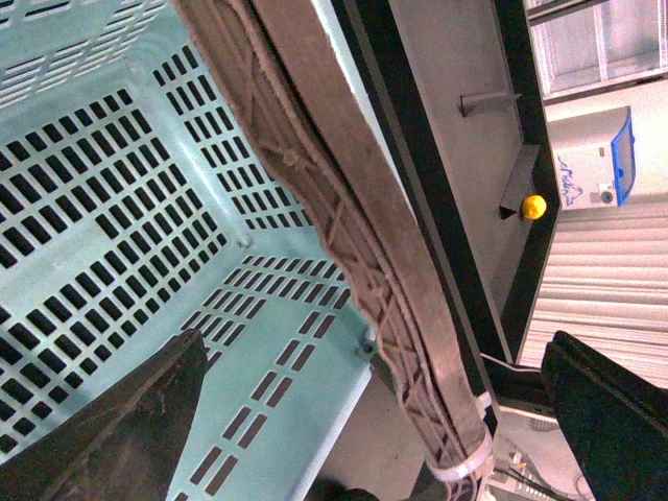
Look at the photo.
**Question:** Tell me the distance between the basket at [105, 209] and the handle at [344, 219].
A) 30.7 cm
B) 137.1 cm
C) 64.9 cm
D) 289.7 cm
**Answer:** A

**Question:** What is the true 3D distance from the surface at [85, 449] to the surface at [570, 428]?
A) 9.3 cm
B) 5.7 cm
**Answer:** A

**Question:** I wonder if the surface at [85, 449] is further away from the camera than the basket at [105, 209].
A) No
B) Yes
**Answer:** A

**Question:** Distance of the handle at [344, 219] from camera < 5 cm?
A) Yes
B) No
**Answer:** B

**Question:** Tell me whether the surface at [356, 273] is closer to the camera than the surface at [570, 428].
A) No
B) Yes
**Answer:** A

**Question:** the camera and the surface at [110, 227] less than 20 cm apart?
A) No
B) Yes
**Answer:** A

